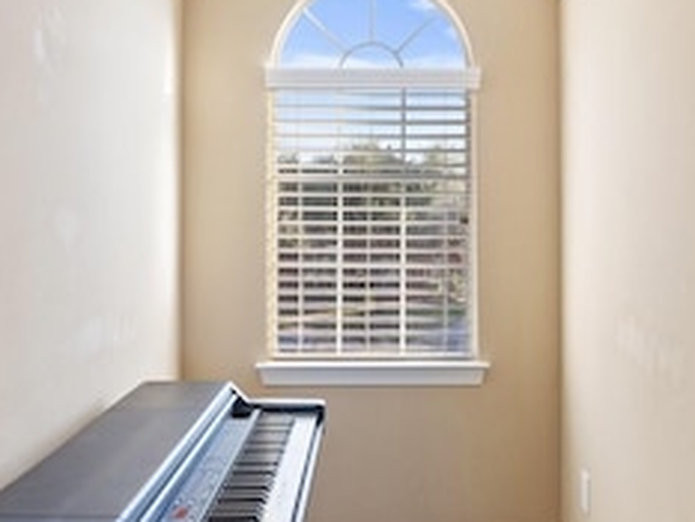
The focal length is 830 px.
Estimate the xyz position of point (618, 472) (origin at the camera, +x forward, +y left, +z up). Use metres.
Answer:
(2.40, -0.78, -0.60)

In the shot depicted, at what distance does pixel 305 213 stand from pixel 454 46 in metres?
0.85

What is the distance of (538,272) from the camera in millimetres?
3076

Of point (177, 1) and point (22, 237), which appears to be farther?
point (177, 1)

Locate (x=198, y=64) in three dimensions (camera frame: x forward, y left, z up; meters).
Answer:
(3.05, 0.55, 0.74)

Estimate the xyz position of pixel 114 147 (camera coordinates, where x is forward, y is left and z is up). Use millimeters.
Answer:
(2247, 628, 316)

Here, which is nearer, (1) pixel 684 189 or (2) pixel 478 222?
(1) pixel 684 189

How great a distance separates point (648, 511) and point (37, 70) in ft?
5.91

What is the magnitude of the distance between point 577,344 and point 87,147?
5.68 ft

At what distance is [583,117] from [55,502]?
1973 millimetres

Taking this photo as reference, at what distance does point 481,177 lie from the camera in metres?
3.06

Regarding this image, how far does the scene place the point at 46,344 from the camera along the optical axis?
1.81m

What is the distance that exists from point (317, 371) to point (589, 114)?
1.34 meters

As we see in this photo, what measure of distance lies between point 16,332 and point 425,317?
5.82ft

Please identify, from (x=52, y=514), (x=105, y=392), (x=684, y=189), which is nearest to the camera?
(x=52, y=514)

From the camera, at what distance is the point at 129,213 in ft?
7.90

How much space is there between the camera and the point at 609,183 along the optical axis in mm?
2404

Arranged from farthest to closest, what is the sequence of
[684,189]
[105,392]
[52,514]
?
[105,392] → [684,189] → [52,514]

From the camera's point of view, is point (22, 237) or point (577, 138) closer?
point (22, 237)

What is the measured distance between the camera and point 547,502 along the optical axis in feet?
10.3

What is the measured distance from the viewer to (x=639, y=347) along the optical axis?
7.12ft

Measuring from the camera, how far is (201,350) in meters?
3.11

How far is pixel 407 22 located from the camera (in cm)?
310
